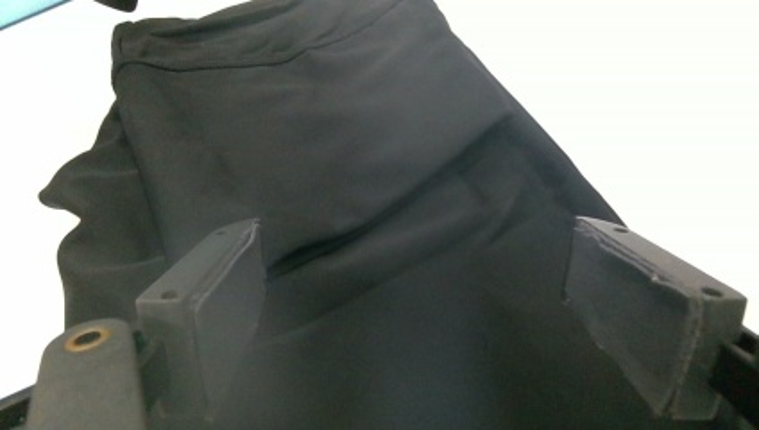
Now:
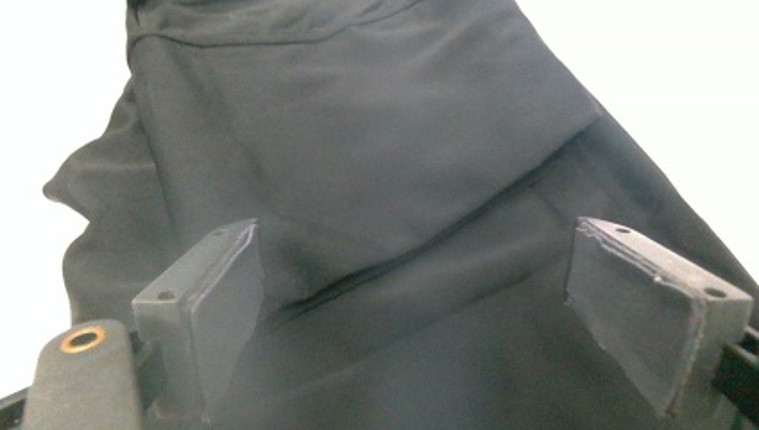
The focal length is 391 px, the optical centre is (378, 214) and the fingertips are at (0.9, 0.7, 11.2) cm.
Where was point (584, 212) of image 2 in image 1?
[503, 191]
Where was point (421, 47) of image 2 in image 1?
[367, 64]
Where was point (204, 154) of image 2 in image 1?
[180, 160]
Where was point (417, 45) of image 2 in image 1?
[364, 63]
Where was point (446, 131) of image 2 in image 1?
[390, 132]
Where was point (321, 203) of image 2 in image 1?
[283, 195]
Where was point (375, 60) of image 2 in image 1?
[328, 76]
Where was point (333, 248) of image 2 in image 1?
[288, 228]
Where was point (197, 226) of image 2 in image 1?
[175, 218]
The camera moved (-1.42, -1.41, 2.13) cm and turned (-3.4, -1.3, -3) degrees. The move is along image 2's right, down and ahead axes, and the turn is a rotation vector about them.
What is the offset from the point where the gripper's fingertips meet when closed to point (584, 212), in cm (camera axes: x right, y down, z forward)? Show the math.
Match in image 1: (503, 191)
Lens distortion: small
Without the rotation = (503, 191) rotated by (3.4, 1.3, 3) degrees = (515, 174)
Disparity in x = 515 − 584 = -69 px
Pixels from centre = 515 − 378 = 137 px
Depth = (focal length × move right − pixels from centre × move ahead) / disparity = (391 × (-1.42) − 137 × 2.13) / (-69) = (-555.22 − 291.81) / (-69) = -847.03 / (-69) = 12.3 cm
Right of the camera = (x − centre x) × depth / focal length = (584 − 378) × 12.3 / 391 = 6.5 cm
Down from the camera = (y − centre y) × depth / focal length = (212 − 214) × 12.3 / 391 = -0.1 cm
Offset = (right, down, depth) − fingertips = (6.5, -0.1, 12.3) − (0.9, 0.7, 11.2) = (5.6, -0.8, 1.1) cm
Would closing now pinch that exact spot? no
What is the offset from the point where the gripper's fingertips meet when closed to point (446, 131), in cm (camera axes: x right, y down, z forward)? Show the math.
Match in image 1: (390, 132)
Lens distortion: small
Without the rotation = (390, 132) rotated by (3.4, 1.3, 3) degrees = (404, 108)
Disparity in x = 404 − 446 = -42 px
Pixels from centre = 404 − 378 = 26 px
Depth = (focal length × move right − pixels from centre × move ahead) / disparity = (391 × (-1.42) − 26 × 2.13) / (-42) = (-555.22 − 55.38) / (-42) = -610.6 / (-42) = 14.5 cm
Right of the camera = (x − centre x) × depth / focal length = (446 − 378) × 14.5 / 391 = 2.5 cm
Down from the camera = (y − centre y) × depth / focal length = (131 − 214) × 14.5 / 391 = -3.1 cm
Offset = (right, down, depth) − fingertips = (2.5, -3.1, 14.5) − (0.9, 0.7, 11.2) = (1.6, -3.8, 3.3) cm
Would closing now pinch that exact spot? no
